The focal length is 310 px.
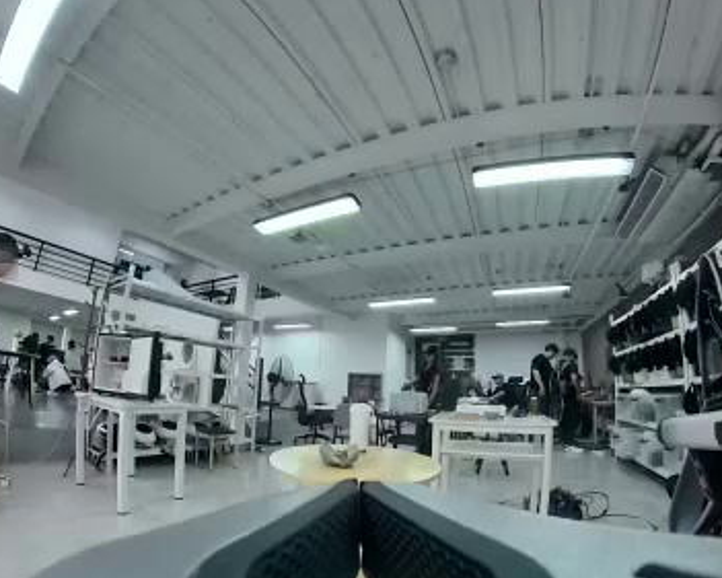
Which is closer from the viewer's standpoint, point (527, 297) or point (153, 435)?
point (153, 435)

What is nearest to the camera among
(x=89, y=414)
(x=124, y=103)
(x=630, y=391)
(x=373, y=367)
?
(x=124, y=103)

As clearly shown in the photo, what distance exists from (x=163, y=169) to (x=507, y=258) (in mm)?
4413

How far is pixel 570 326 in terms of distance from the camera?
478.7 cm

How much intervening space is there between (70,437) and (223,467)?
164.6 cm

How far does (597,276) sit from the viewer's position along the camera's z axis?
443.5 centimetres

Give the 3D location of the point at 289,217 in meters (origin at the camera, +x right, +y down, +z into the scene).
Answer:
(-0.676, -0.691, 2.903)

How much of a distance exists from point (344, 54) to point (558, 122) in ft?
4.769

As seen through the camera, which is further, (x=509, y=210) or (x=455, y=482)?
(x=509, y=210)

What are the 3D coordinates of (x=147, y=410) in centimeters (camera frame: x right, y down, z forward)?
(-141.3, 76.8, 169.5)

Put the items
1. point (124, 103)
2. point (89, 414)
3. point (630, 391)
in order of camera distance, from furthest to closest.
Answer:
point (630, 391), point (89, 414), point (124, 103)

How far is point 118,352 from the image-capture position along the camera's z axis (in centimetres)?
201.4

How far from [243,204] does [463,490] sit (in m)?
3.510

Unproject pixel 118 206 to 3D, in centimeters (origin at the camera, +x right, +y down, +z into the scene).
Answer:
(-271.0, -100.1, 296.4)

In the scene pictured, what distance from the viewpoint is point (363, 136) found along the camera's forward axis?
240.0cm

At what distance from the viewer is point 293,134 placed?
7.784 ft

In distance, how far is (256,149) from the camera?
251.6cm

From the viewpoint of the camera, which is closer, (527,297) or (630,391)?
(630,391)

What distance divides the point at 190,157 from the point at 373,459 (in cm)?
287.0

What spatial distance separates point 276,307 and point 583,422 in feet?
18.674

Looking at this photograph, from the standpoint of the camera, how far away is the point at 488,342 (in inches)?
205.02

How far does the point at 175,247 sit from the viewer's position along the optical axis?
3.709m

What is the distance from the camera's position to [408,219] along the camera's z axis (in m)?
3.597
